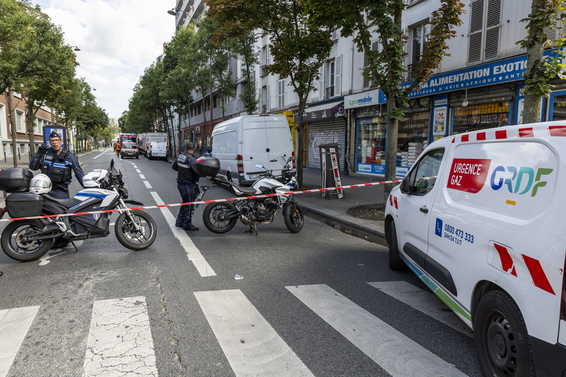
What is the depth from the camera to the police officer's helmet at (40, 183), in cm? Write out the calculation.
Edge pixels: (29, 184), (51, 184)
Physical size across the line of sight ≈ 30.8 cm
Size in pixels = 51 - 29 = 22 px
Focal length ≈ 400 px
Depth = focal length · physical size / size in pixels = 400 · 30.8 / 22 = 560.0 cm
